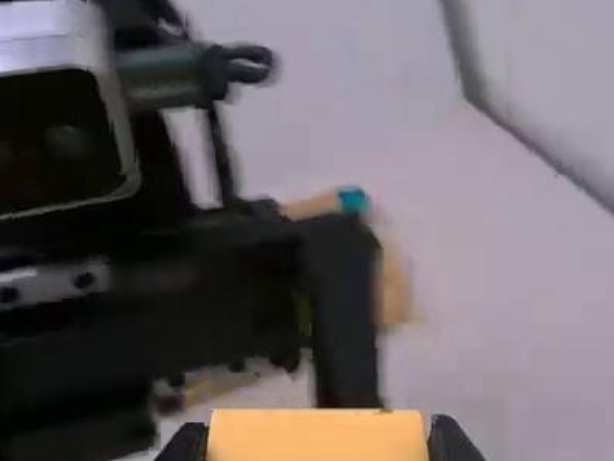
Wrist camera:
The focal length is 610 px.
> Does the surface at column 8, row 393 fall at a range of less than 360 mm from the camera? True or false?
true
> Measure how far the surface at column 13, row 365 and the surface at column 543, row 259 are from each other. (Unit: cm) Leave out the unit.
45.1
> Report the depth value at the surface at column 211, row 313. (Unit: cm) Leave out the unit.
17.5
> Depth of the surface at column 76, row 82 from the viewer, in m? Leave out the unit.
0.113
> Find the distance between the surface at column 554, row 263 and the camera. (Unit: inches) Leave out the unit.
20.0
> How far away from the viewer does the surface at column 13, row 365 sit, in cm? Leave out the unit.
16.9
